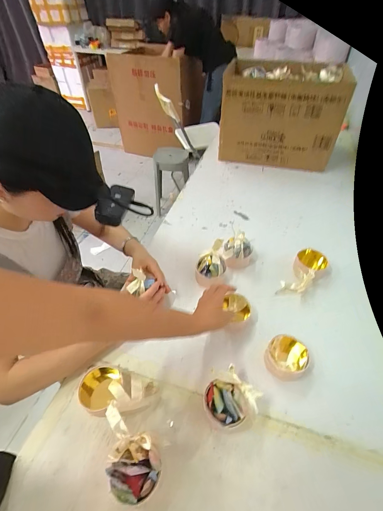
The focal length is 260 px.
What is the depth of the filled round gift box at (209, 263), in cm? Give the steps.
Endpoints: (214, 242), (214, 284)
True size: about 11.0 cm
Size in pixels = 284 - 242 = 42 px
Distance = focal length * true size / size in pixels = 260 * 11.0 / 42 = 68.1 cm
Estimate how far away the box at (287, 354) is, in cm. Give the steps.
Endpoints: (264, 357), (310, 357)
True size: about 9.7 cm
Size in pixels = 310 - 264 = 46 px
Distance = focal length * true size / size in pixels = 260 * 9.7 / 46 = 54.8 cm
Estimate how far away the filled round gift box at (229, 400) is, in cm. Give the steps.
Endpoints: (211, 380), (251, 420)
True size: about 10.2 cm
Size in pixels = sqrt((251 - 211)^2 + (420 - 380)^2) = 57 px
Distance = focal length * true size / size in pixels = 260 * 10.2 / 57 = 46.5 cm
